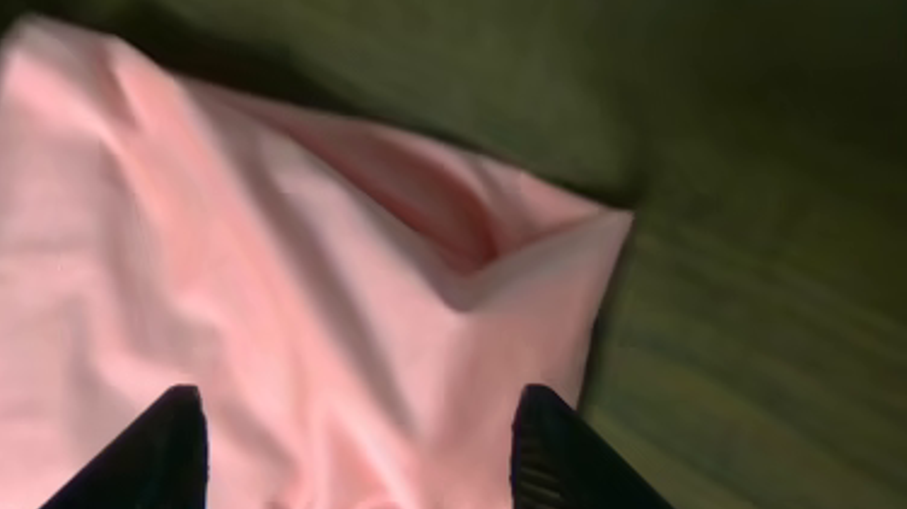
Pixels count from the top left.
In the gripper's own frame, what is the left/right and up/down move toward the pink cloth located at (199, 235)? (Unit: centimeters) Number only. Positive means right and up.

(-4, -4)

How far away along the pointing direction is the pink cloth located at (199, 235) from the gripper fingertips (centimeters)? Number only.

11

